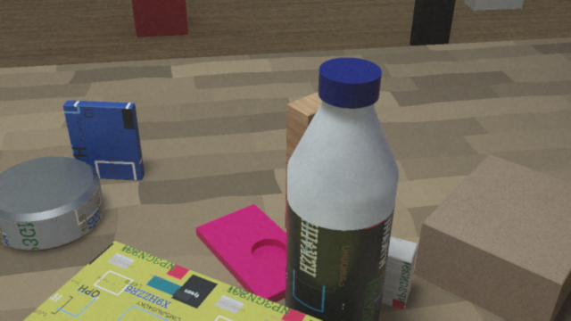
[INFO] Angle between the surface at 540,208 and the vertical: 90°
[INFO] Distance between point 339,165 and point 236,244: 0.180 m
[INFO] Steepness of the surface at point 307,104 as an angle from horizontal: 0°
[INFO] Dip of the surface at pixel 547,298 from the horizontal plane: 90°
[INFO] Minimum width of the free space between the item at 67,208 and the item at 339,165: 0.175 m
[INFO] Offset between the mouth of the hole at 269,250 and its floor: 0.007 m
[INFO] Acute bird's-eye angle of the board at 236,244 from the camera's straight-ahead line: 36°
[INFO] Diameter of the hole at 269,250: 0.027 m
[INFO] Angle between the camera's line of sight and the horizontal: 33°
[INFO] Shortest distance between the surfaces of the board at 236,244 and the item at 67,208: 0.078 m
